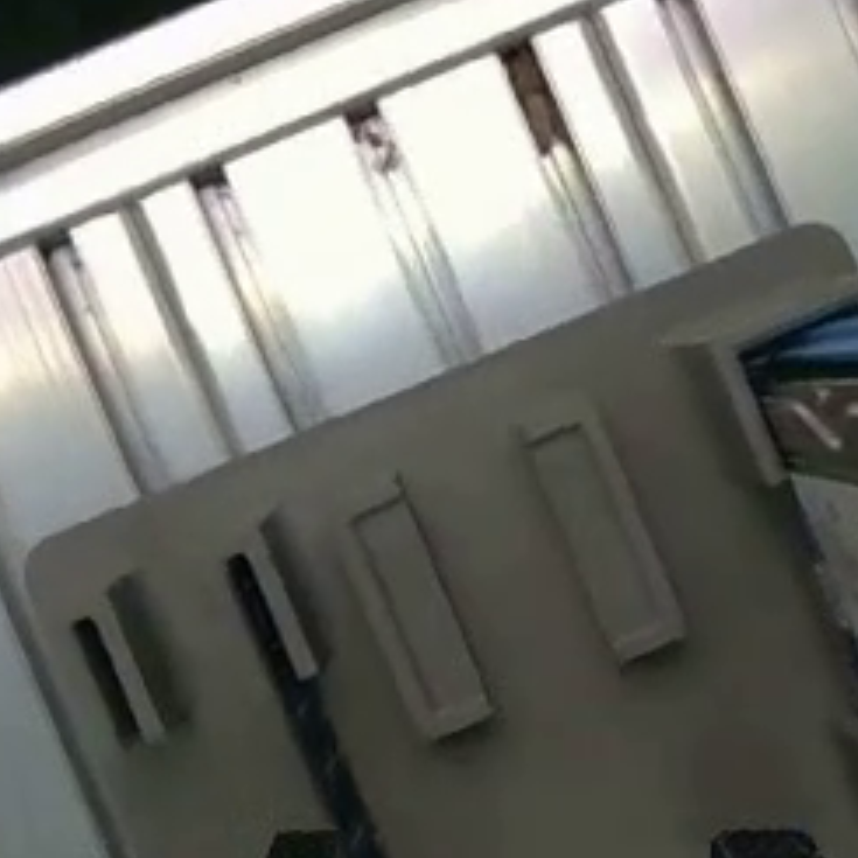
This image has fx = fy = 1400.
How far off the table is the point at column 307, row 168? 0.0 centimetres
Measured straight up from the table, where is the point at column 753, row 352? 3.9 centimetres
